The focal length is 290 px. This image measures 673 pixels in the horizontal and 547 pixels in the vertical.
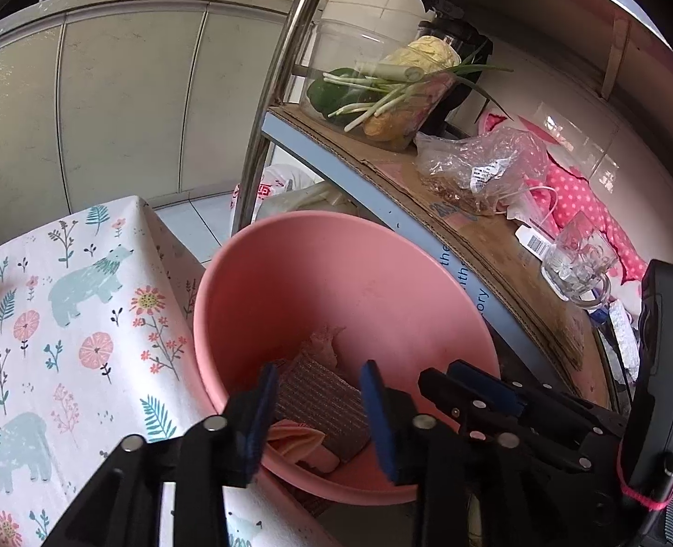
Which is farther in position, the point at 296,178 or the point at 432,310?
the point at 296,178

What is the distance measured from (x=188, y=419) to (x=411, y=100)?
16.24 inches

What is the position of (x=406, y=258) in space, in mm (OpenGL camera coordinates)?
(67, 15, -270)

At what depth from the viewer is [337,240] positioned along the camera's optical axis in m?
0.261

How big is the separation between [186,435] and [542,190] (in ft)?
1.725

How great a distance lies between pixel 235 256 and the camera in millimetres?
182

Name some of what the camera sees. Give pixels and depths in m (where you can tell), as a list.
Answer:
- floral tablecloth [68, 308]
- silver scouring cloth [324, 400]: 0.300 m
- vegetable tub [384, 99]: 0.321 m
- pink bin [249, 261]: 0.200 m
- pink carton [296, 442]

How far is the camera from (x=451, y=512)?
0.042 meters

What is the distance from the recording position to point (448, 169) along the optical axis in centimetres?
27.5

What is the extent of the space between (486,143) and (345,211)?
287 millimetres

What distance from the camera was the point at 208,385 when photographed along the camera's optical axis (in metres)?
0.113

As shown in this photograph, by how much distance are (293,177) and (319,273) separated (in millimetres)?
642

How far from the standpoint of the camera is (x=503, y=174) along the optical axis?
258mm

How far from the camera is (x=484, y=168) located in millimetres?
260

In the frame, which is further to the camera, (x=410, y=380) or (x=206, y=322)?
(x=410, y=380)

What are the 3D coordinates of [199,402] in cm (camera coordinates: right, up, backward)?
(-6.2, -5.8, -11.0)

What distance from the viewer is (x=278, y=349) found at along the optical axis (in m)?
0.314

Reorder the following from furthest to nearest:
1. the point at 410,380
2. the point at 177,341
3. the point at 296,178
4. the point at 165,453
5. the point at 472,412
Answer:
the point at 296,178 > the point at 410,380 > the point at 177,341 > the point at 472,412 > the point at 165,453
